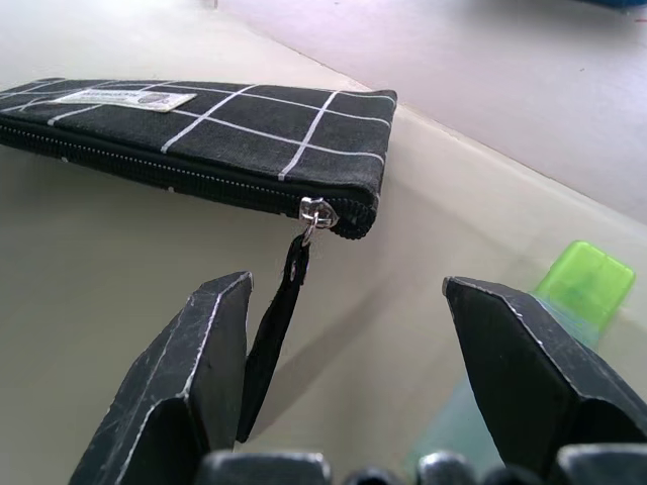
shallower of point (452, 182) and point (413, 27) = point (452, 182)
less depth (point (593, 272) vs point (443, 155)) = point (593, 272)
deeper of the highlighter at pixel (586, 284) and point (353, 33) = point (353, 33)
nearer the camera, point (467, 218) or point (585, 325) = point (585, 325)
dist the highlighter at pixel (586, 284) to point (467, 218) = 6 cm
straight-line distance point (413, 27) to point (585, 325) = 26 cm
